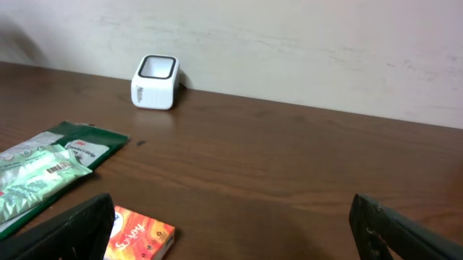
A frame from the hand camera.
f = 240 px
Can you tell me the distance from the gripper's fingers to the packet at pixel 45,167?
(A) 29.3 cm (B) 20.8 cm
A
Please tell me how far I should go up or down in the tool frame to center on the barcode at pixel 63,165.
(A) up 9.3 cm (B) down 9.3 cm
B
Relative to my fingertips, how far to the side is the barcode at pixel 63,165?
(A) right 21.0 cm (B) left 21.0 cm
B
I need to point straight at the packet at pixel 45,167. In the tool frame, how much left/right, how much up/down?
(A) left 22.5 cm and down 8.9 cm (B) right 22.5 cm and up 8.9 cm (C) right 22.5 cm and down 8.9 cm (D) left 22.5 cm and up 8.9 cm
A
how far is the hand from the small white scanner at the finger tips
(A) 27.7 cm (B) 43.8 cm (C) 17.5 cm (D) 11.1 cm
B
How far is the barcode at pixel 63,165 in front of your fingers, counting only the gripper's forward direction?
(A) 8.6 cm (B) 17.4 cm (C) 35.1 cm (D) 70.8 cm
B
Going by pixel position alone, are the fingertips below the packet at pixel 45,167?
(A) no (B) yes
B
